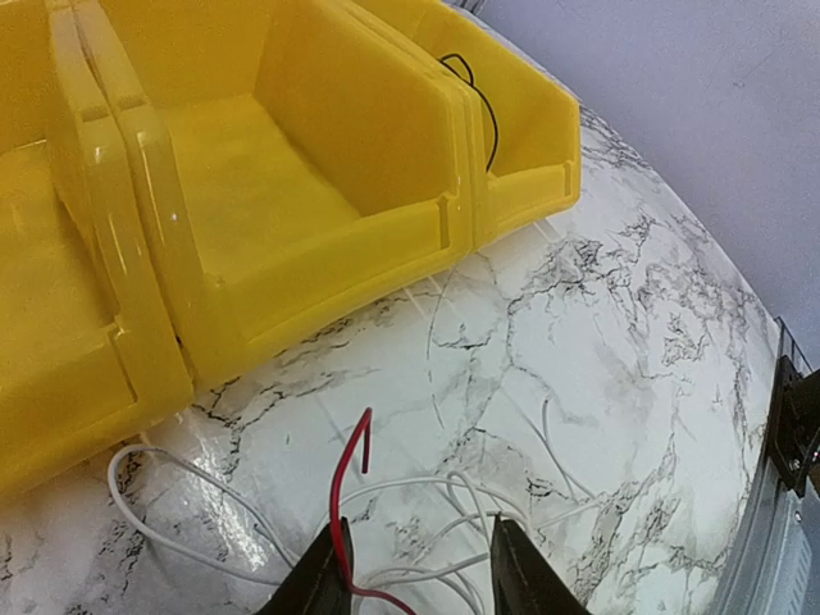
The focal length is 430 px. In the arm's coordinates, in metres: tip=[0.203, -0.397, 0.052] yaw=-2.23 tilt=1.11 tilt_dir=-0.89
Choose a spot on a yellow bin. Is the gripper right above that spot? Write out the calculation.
Yellow bin: at (92, 372)
Spot straight below the gripper: (367, 553)
Offset right in the image ≈ -0.084 m
Offset up in the image ≈ 0.026 m
Image right, in the arm's axes = (cos(yaw), sin(yaw)) = (cos(-2.23), sin(-2.23)) = (-0.612, -0.790)
Image up, in the arm's axes = (-sin(yaw), cos(yaw)) = (0.790, -0.612)
Move = offset right × image right + offset up × image up = -0.084 × (-0.612, -0.790) + 0.026 × (0.790, -0.612) = (0.072, 0.050) m
Target = tip + move = (0.203, -0.397) + (0.072, 0.050) = (0.275, -0.347) m
Length of the move = √(0.072² + 0.050²) = 0.088 m
Lined up (within 0.02 m)? 0.088 ≥ 0.02, so no
